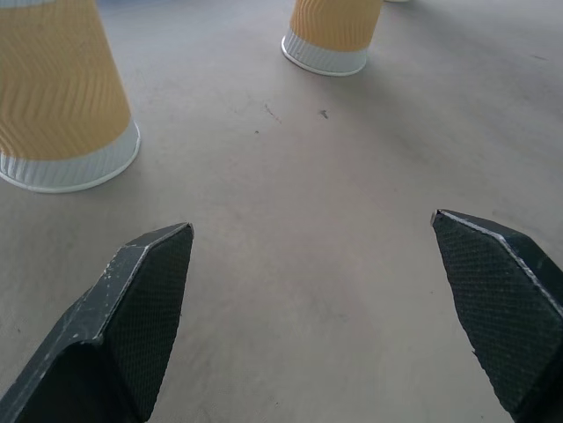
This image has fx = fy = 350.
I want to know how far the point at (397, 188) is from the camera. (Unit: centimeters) That's 20.0 cm.
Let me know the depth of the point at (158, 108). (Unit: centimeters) 20.0 cm or so.
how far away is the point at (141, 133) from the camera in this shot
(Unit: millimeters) That's 186 mm.
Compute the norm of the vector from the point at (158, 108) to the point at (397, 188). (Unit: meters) About 0.145 m apart.
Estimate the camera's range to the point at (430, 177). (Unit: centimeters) Looks like 21.1 cm.
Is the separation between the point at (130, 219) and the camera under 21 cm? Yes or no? Yes
